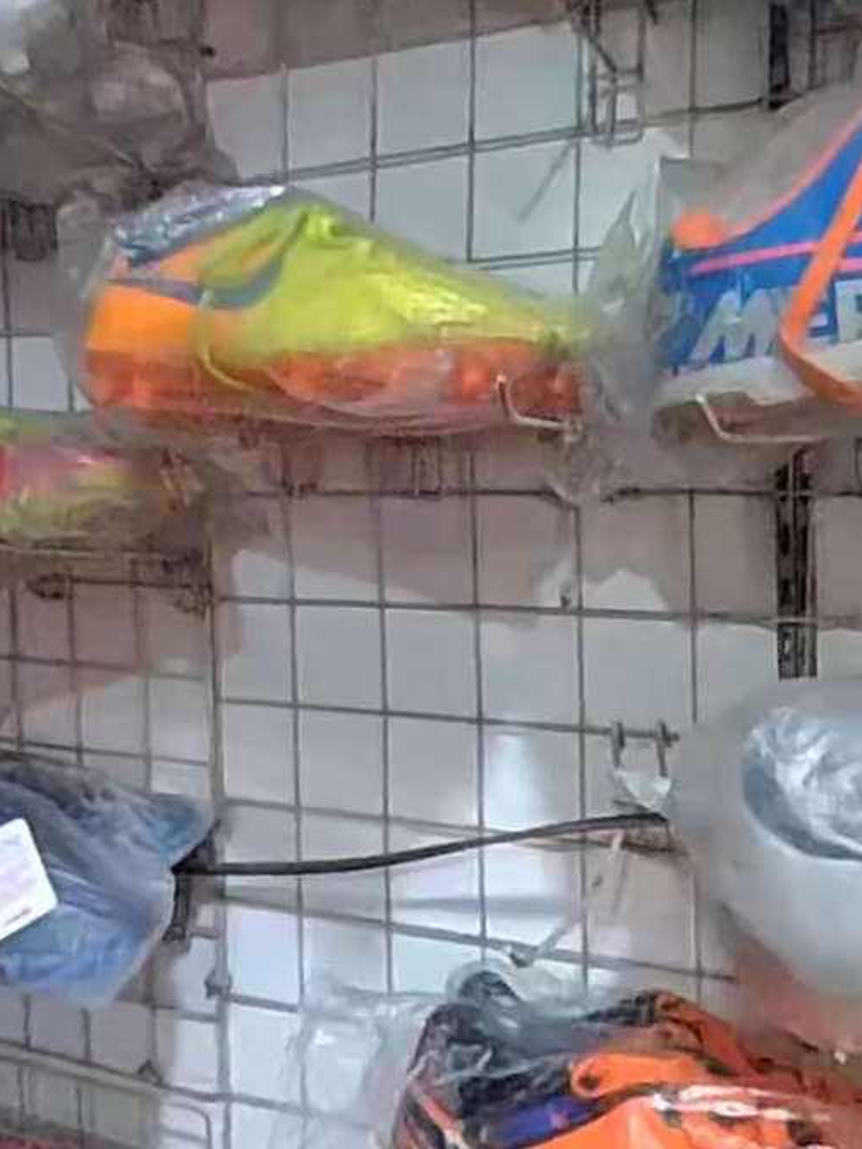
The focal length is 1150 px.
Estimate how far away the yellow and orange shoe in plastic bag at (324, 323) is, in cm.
46.3
